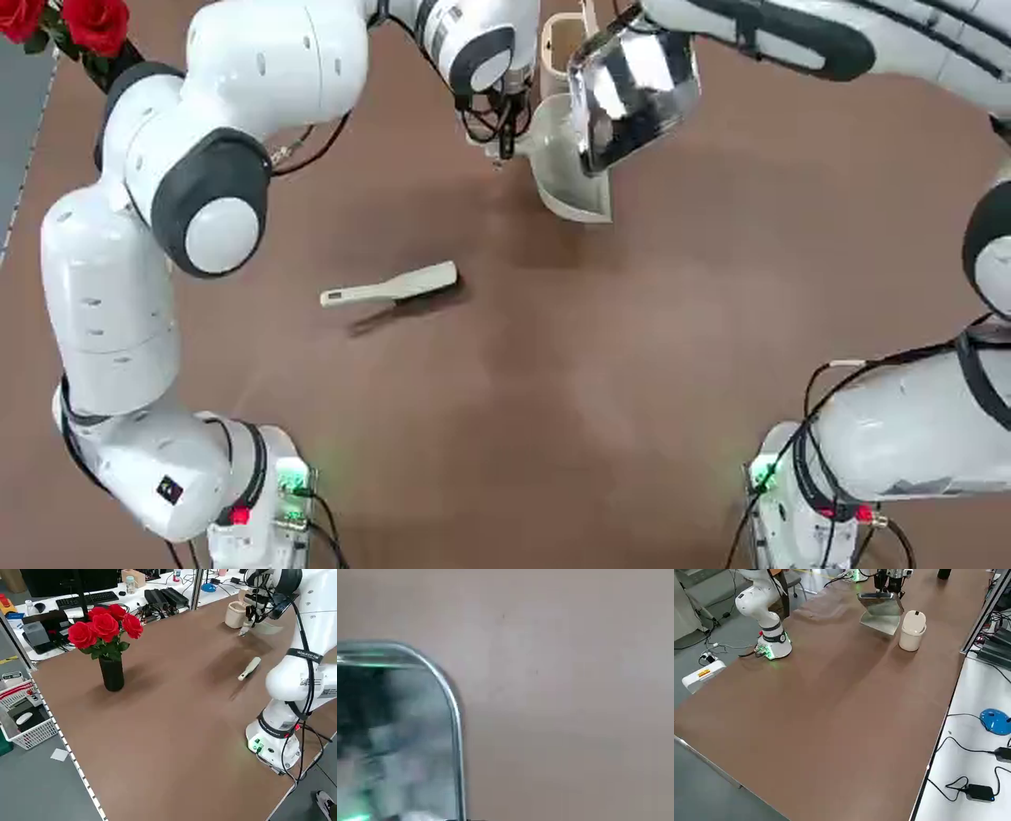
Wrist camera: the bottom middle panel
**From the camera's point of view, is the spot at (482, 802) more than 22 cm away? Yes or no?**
yes

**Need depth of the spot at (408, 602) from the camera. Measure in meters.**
0.490

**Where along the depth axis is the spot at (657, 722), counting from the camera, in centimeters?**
68.8

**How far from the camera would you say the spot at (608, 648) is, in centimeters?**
63.9

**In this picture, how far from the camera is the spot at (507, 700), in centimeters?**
55.0

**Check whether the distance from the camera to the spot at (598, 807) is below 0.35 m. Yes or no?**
no

